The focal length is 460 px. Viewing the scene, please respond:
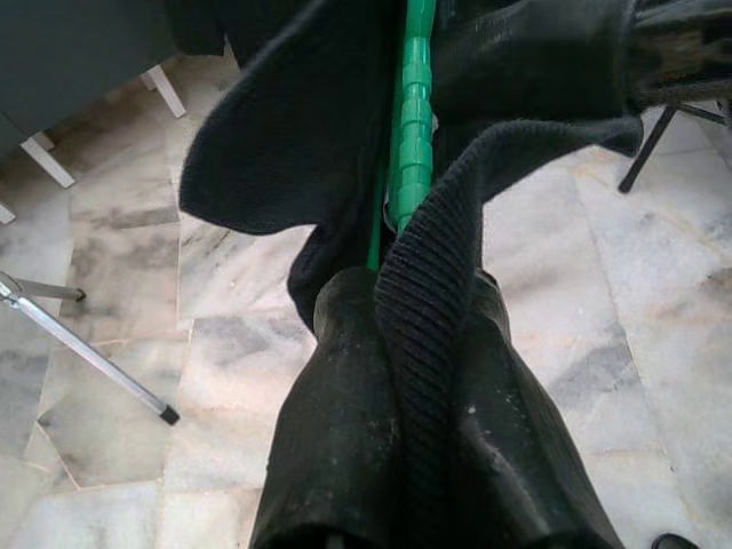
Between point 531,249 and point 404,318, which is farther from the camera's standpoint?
point 531,249

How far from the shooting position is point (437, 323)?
0.200ft

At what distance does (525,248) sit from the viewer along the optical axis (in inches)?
37.84

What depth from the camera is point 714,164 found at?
981 millimetres

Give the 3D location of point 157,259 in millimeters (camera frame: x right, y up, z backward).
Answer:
(-532, 51, -1148)

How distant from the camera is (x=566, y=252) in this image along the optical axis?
93.9cm

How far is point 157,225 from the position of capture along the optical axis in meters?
1.216

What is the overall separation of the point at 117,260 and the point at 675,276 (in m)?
1.264

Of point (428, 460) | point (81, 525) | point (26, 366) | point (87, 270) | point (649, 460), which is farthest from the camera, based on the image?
point (87, 270)

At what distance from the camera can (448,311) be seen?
62mm

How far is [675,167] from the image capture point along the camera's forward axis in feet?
3.254

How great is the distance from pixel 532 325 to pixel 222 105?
0.871 metres

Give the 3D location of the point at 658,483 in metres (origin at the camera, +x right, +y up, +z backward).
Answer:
(0.439, -0.310, -0.701)

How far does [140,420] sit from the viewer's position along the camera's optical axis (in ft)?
2.975

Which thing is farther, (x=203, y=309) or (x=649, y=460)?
(x=203, y=309)

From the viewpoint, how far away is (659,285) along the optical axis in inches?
34.17

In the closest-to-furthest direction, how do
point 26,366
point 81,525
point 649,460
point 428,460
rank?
point 428,460
point 649,460
point 81,525
point 26,366

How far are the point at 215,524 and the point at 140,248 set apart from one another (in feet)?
2.354

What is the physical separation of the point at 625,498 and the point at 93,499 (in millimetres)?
909

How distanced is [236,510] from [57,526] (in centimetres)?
33.9

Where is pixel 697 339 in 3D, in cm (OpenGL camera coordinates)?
(57.4, -10.4, -80.6)

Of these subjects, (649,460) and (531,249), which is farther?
(531,249)

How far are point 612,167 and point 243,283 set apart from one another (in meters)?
0.869
